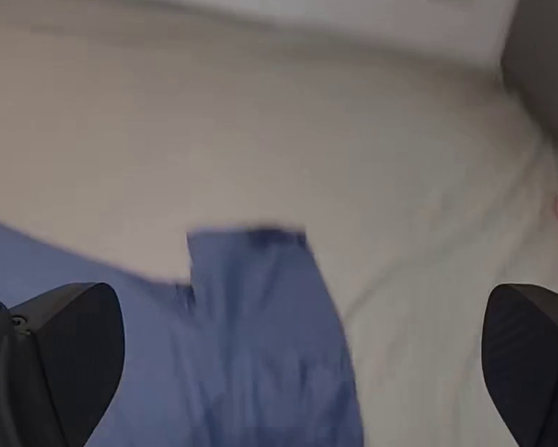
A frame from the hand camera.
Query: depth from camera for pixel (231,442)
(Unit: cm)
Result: 39.7cm
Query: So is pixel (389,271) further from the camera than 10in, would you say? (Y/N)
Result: Y
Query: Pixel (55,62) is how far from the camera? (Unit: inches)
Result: 34.2in
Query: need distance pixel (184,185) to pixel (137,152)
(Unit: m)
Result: 0.123m
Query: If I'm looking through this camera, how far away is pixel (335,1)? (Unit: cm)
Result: 117.0cm
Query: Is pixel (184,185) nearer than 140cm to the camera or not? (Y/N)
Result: Y
